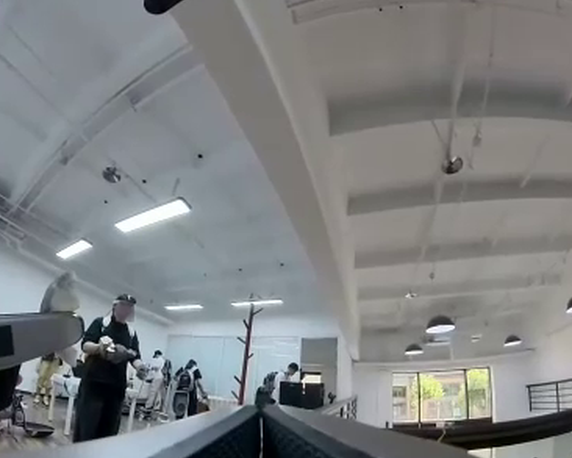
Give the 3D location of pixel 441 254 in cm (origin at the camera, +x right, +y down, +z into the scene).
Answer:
(311.3, 35.9, 439.4)

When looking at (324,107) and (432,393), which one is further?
(432,393)

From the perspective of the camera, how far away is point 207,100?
8.156 ft

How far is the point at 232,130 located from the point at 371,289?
4914mm

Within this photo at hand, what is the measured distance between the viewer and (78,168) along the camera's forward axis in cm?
302.7

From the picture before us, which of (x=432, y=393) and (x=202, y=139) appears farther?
(x=432, y=393)

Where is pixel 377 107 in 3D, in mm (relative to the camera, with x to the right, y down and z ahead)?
(994, -1355, 2541)

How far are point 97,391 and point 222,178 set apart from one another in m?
3.125

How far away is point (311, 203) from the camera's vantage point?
1442mm

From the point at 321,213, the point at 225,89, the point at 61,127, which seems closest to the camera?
the point at 225,89

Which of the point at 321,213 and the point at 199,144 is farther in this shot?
the point at 199,144

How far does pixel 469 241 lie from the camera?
4.199m

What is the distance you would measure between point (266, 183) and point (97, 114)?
2.313 meters

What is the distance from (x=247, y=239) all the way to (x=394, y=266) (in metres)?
3.042

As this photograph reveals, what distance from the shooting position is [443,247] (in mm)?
4436

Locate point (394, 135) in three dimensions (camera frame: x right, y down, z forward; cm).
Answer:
(130.9, -117.3, 284.0)

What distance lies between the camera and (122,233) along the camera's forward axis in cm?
451.1

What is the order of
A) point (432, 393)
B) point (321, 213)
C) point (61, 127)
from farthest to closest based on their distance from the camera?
point (432, 393) > point (61, 127) > point (321, 213)

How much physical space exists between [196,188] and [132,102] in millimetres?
1577

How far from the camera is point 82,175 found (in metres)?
3.170

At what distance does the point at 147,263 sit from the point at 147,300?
4.575 feet

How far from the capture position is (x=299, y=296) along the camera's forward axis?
652.8cm

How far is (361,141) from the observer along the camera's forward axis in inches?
117.08
